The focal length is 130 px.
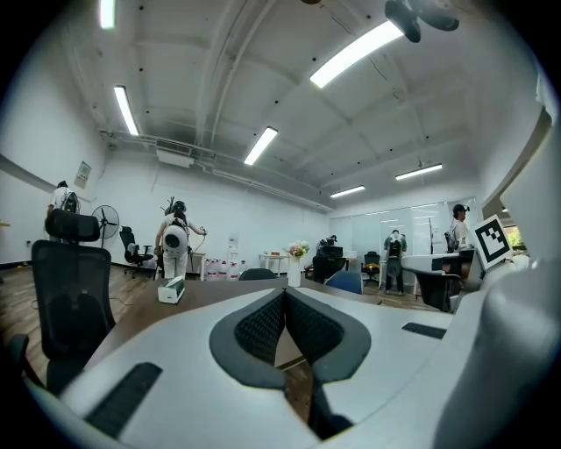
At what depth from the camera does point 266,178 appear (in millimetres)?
4213

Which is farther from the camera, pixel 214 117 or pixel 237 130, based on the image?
pixel 237 130

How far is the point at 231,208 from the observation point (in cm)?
359.5

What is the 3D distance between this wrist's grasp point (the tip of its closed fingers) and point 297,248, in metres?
0.829

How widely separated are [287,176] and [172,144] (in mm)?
2951

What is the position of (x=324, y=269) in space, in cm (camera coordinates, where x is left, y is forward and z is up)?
(-61.6, 179.5, -65.5)

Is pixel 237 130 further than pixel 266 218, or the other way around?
pixel 266 218

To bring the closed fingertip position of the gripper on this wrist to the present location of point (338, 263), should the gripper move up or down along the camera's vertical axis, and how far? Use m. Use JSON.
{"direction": "down", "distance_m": 0.506}

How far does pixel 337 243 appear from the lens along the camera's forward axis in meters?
5.105

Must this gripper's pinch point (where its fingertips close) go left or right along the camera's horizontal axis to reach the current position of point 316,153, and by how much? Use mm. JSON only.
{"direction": "right", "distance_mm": 929}

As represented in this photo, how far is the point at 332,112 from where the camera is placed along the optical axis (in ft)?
7.030

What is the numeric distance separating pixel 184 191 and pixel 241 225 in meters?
1.792

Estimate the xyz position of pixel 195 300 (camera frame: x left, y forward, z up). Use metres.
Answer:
(0.409, 0.512, -0.362)

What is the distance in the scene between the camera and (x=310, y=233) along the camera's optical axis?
5.128 meters

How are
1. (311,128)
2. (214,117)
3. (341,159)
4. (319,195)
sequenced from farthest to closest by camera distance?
1. (319,195)
2. (341,159)
3. (311,128)
4. (214,117)

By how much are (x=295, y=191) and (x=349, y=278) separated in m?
3.997

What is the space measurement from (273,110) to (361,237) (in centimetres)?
467.7

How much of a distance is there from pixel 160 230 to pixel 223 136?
2643mm

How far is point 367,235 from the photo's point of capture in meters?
4.227

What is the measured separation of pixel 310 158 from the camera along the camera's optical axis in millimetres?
3531

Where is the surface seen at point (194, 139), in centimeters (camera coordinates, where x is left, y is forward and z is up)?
(220.0, 265.8, 212.0)

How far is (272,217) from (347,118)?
3.375 meters

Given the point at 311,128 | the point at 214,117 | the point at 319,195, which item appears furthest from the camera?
the point at 319,195

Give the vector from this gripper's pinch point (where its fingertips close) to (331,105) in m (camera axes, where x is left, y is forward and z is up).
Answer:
(-0.968, 1.877, 2.361)

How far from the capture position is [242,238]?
361.6cm

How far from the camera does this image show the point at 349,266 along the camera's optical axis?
418.3cm

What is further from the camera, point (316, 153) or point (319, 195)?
point (319, 195)
